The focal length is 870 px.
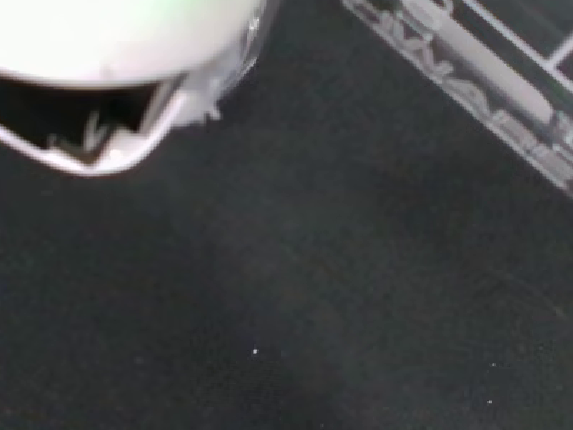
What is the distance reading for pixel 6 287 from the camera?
0.645 ft

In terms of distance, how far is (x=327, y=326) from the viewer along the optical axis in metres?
0.209

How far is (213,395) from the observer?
7.88 inches

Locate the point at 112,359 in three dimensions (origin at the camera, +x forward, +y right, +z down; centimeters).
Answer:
(19.8, -3.9, 3.3)

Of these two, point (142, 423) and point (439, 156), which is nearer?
point (142, 423)

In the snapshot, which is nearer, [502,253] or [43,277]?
[43,277]

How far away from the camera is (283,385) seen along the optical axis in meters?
0.204

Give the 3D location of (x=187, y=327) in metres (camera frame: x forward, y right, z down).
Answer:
(0.202, -0.023, 0.026)

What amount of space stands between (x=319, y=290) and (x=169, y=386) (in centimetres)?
4.2

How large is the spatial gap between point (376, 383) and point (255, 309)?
0.034 meters

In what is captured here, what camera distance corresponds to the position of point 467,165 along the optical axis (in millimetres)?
227

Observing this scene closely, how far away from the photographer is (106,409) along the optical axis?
0.195m

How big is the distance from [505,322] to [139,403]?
3.60 inches

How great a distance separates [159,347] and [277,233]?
0.039m

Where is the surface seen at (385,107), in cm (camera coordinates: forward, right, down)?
(22.6, 2.6, -2.8)

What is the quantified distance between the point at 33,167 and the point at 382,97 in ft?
0.292

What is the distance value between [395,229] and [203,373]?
0.195 feet

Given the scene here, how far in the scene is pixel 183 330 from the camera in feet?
0.664

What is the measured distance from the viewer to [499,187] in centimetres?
22.7

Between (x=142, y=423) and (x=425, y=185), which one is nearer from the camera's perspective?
(x=142, y=423)

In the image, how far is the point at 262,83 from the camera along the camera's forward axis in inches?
8.67
